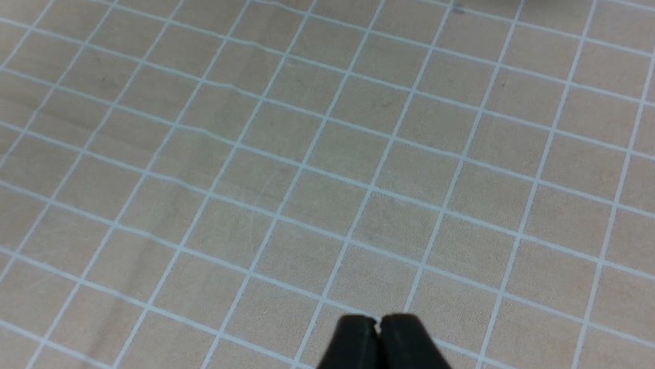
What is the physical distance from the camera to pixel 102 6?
1.777ft

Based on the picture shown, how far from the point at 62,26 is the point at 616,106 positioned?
1.326ft

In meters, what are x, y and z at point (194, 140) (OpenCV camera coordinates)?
(-0.090, -0.030, 0.474)

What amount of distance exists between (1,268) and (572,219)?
1.159 ft

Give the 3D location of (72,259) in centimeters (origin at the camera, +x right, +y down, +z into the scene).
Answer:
(-15.8, 4.7, 44.1)

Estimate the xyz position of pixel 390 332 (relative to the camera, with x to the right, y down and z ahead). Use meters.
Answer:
(0.010, 0.023, 0.106)

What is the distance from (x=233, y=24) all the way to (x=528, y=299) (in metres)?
0.288

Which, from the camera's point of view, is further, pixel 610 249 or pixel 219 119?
pixel 219 119

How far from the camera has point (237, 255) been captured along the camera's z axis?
1.411 ft

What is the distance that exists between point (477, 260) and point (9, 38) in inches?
15.10

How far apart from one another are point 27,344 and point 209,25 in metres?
0.251

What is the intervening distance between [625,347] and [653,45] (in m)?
0.215

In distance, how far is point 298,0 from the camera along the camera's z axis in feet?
1.720

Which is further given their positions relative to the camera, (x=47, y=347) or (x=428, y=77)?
(x=428, y=77)

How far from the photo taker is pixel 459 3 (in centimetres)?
50.6

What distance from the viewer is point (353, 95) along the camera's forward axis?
478mm

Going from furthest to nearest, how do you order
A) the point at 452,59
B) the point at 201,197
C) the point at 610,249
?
1. the point at 452,59
2. the point at 201,197
3. the point at 610,249

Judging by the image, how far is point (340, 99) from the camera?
0.477 meters

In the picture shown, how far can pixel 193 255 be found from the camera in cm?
43.3

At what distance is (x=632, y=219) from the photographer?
413mm

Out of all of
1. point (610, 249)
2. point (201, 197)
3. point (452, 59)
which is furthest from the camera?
point (452, 59)

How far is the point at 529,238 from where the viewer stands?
41.4cm
